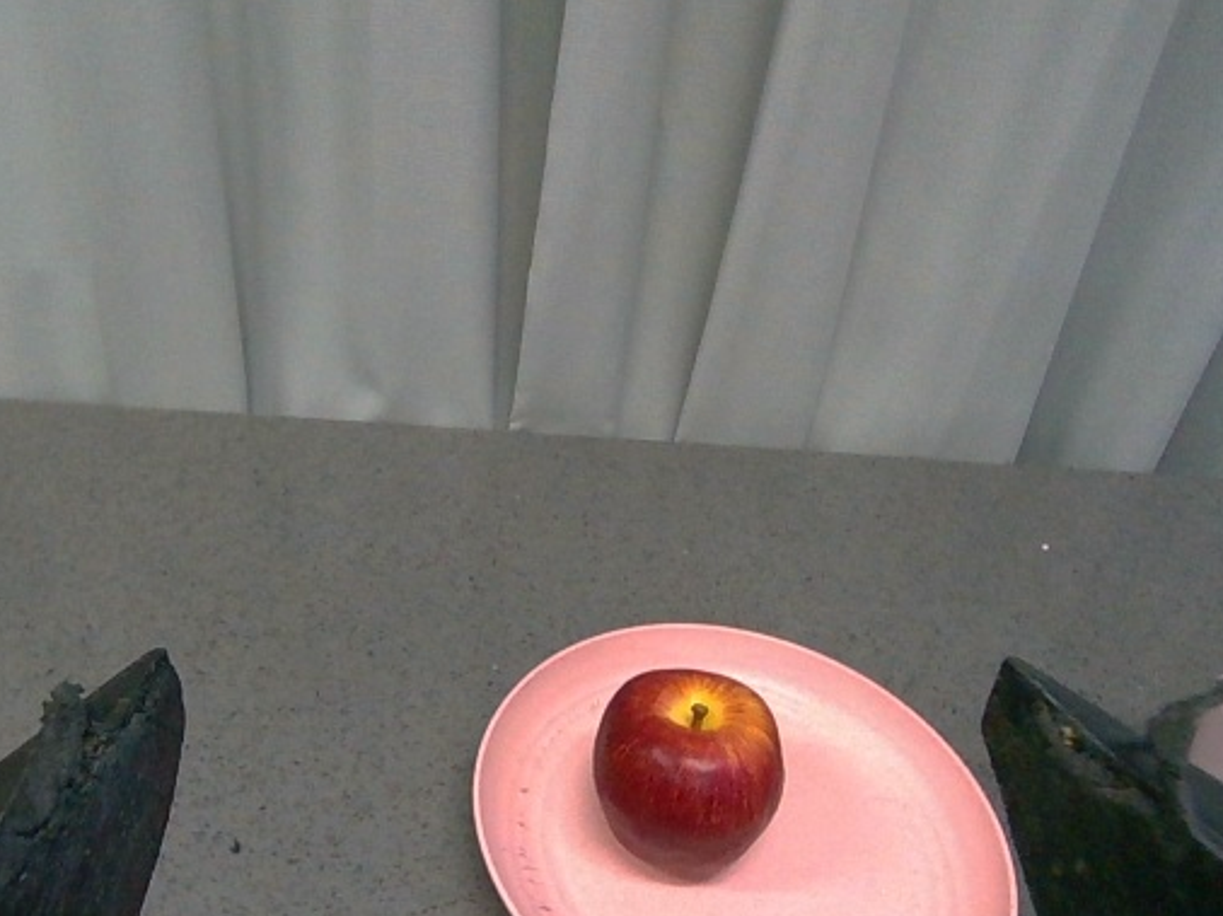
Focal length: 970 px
The camera's distance to the plate comes out to 39.7 cm.
From the image, the width of the apple is estimated at 7.6 cm.
The apple sits 37.2 cm from the camera.
